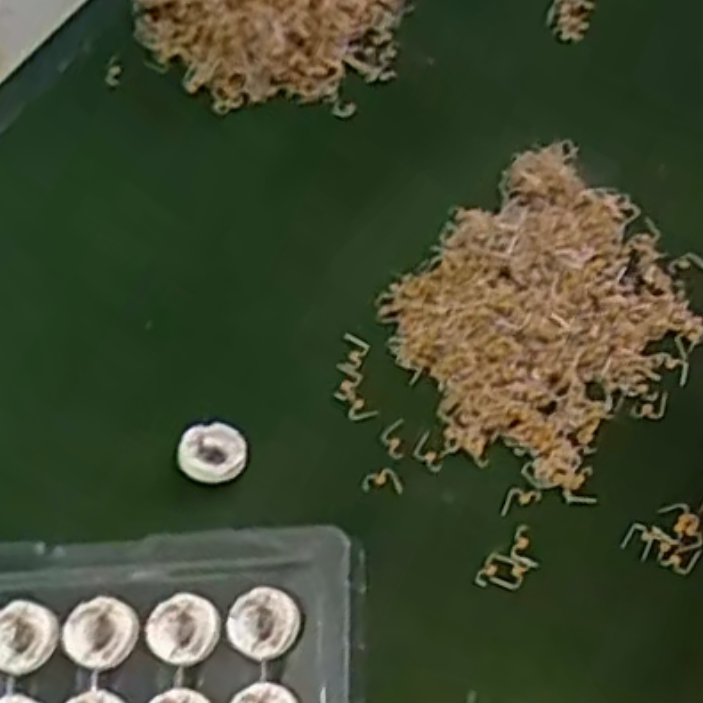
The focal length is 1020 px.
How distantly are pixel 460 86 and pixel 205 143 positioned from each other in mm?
111

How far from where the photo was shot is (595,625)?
33.8 cm

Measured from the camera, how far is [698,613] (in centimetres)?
33.2

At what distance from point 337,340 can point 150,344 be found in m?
0.07

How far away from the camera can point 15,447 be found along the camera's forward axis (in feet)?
1.34

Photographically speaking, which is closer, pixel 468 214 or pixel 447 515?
pixel 447 515

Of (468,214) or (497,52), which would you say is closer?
(468,214)

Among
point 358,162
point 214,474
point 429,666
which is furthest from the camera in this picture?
point 358,162

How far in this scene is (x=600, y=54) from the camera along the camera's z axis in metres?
0.43

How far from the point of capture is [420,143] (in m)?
0.43

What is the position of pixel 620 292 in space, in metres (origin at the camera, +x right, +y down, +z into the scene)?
(0.103, -0.023, 0.384)

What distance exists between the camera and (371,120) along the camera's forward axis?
443 millimetres

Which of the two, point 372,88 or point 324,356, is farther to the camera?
point 372,88

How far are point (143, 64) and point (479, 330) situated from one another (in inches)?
7.97

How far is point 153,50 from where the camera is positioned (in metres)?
0.47

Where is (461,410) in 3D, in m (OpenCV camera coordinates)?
(0.041, 0.022, 0.375)

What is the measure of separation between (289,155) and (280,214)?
0.091ft

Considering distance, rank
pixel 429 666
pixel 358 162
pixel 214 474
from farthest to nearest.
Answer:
pixel 358 162
pixel 214 474
pixel 429 666

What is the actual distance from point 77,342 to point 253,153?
0.11m

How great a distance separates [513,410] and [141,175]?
0.19 metres

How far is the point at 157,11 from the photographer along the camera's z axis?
47.6cm

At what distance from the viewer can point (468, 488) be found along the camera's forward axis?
0.37 m

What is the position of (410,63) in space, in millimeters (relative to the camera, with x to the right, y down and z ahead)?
(27, -124, 450)
